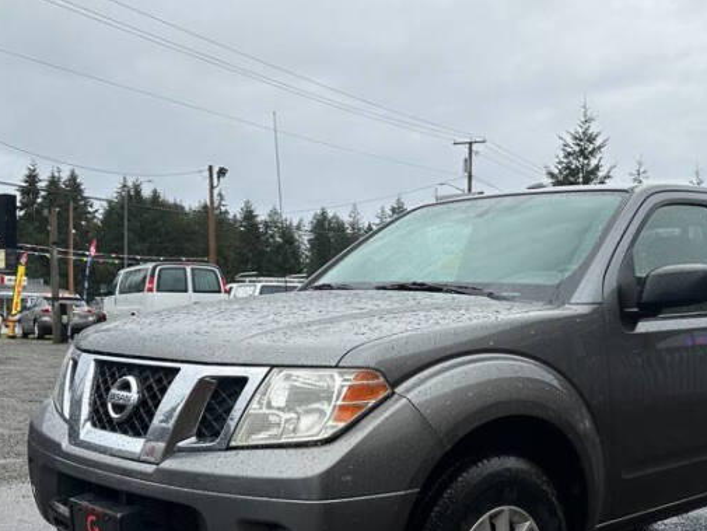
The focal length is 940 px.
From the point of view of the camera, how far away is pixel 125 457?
293 cm

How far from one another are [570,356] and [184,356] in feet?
4.21

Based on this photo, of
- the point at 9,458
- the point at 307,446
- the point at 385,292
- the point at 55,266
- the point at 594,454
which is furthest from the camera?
the point at 55,266

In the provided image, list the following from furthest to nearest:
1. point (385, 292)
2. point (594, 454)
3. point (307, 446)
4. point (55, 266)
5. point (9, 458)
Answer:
point (55, 266), point (9, 458), point (385, 292), point (594, 454), point (307, 446)

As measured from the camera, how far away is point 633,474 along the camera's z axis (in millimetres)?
3414

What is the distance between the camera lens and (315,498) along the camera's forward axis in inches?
99.4

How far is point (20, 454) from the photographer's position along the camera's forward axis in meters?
7.59

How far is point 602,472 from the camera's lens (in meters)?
3.25

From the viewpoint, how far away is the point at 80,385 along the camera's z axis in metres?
3.37

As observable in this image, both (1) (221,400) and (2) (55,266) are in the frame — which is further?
(2) (55,266)

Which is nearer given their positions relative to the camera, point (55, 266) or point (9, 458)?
point (9, 458)

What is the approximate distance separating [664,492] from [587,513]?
0.54m

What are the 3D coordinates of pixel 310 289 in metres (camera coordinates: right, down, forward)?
(-0.19, 0.11, 4.30)

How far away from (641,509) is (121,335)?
6.68 ft

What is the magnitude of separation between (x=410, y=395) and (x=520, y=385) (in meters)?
0.43

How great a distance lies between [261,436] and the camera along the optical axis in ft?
8.83

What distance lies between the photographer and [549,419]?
302 cm

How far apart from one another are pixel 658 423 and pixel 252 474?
1691 millimetres

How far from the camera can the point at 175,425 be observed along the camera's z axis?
2834 mm

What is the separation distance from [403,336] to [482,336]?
30 centimetres

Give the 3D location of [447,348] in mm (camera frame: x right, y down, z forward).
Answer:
(288, 254, 2879)

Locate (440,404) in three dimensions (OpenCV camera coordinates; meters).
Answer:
(0.25, 0.41, 2.73)

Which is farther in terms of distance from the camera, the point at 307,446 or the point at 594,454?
the point at 594,454
